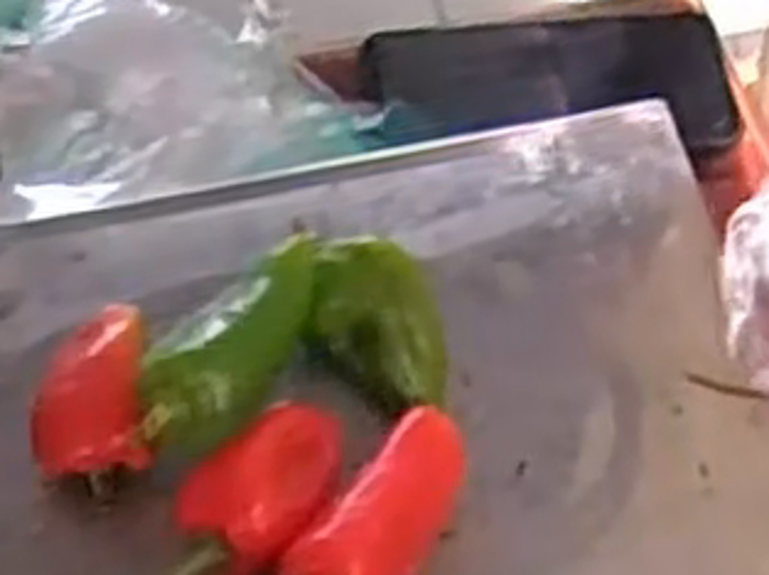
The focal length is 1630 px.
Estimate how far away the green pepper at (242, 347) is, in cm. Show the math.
Opposite edges: (318, 238), (158, 459)
Physical span ≈ 8.7 cm
Apparent span = √((318 − 158)² + (459 − 238)²) = 273 px
Depth = focal length × physical span / apparent span = 1630 × 8.7 / 273 = 51.9 cm
